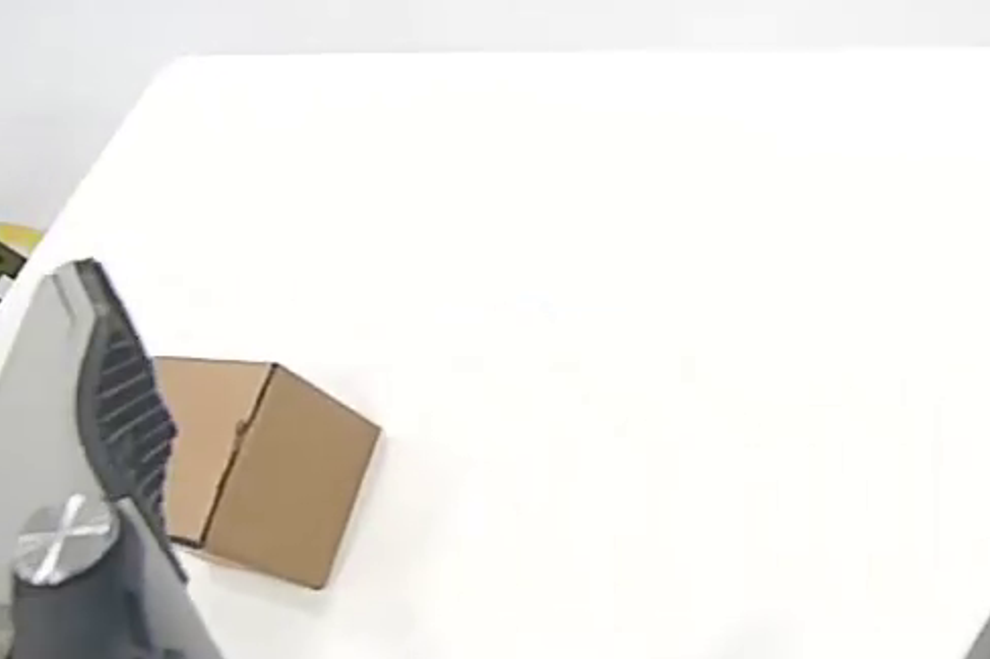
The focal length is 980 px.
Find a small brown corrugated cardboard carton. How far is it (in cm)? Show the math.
Pixel: (267, 454)
Endpoints: (218, 560), (278, 366)
Size in pixels = √((278 − 218)² + (560 − 366)²) = 203 px
Actual size ≈ 8.5 cm
Depth = focal length × actual size / size in pixels = 980 × 8.5 / 203 = 41.0 cm
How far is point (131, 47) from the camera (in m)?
2.485
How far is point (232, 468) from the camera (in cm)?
42.3
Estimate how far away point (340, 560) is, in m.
0.465
